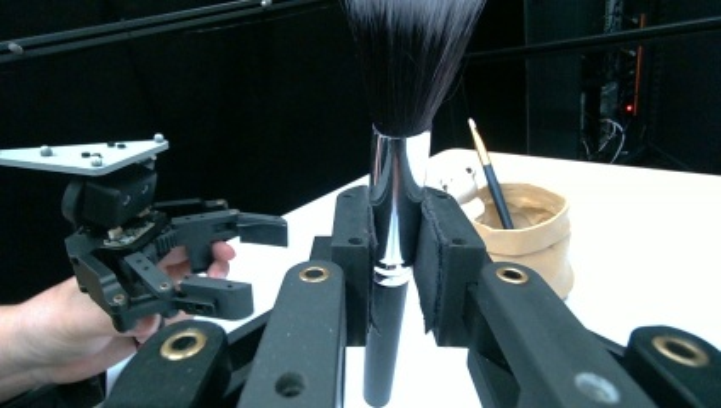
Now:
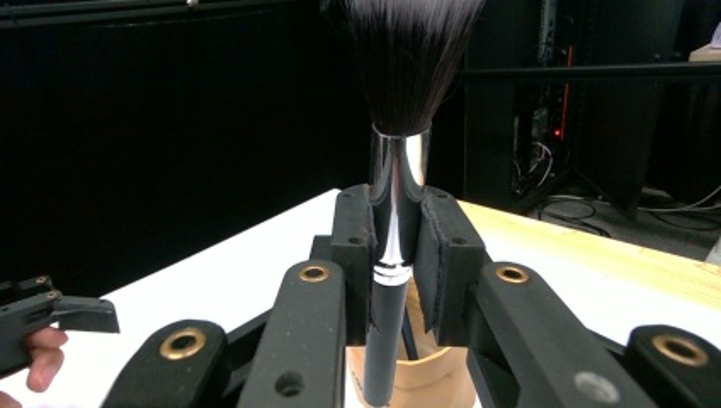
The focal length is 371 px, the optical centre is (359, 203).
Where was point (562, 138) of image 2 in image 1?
[635, 113]
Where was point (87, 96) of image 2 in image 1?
[179, 96]
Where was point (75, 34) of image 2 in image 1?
[169, 43]
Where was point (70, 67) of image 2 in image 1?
[165, 71]
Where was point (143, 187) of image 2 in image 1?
[225, 177]
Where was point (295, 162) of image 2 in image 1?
[358, 150]
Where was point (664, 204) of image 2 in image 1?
out of view
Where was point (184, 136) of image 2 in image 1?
[259, 129]
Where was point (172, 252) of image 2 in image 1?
hidden
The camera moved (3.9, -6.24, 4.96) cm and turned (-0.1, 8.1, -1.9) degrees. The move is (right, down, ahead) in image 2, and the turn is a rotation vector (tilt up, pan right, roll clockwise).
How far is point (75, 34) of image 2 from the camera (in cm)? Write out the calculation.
Same point in image 1: (169, 43)
Lens distortion: small
Without the rotation = (169, 43) rotated by (0.1, -8.1, 1.9) degrees = (103, 20)
Parallax in x = 103 − 75 = 28 px
Pixels from centre = 103 − 359 = -256 px
Depth = (focal length × move right − pixels from centre × move ahead) ÷ parallax = (371 × 3.9 − (-256) × 4.96) ÷ 28 = (1446.9 − (-1269.76)) ÷ 28 = 2716.66 ÷ 28 = 97.0 cm
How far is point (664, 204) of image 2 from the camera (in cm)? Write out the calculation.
Same point in image 1: out of view, so can't triangulate
Depth ≈ 166.7 cm
